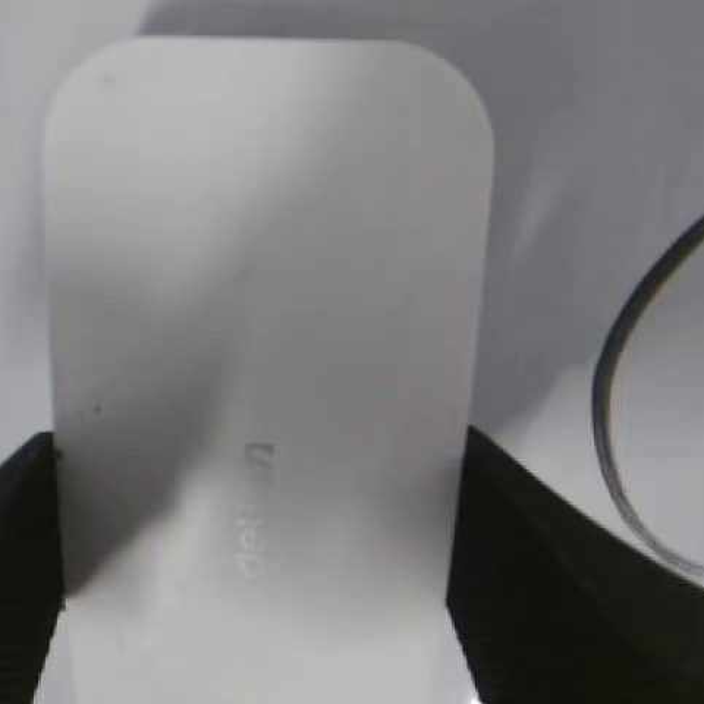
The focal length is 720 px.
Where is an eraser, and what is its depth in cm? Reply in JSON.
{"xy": [266, 250], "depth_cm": 9.9}
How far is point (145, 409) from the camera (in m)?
0.104
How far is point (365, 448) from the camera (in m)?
0.106
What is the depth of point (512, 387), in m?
0.148
